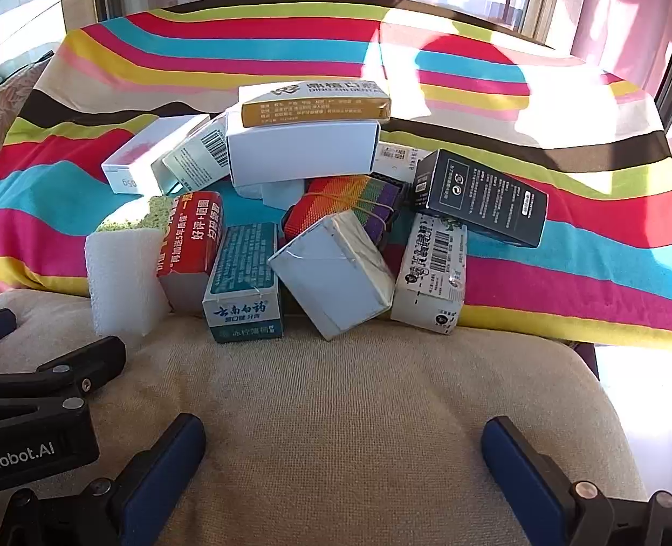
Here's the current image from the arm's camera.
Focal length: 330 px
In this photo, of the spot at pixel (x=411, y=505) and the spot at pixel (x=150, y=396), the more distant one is the spot at pixel (x=150, y=396).
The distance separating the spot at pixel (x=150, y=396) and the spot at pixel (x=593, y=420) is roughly 18.7 centimetres.
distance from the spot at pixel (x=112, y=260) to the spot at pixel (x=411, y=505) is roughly 14.7 centimetres
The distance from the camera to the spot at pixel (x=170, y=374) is 11.5 centimetres.
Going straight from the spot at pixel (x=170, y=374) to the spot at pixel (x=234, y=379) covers 2.8 centimetres.
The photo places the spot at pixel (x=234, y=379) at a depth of 11.5 centimetres.
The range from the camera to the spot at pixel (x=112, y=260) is 12.2 centimetres.
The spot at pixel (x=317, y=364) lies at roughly 12.5 centimetres from the camera.
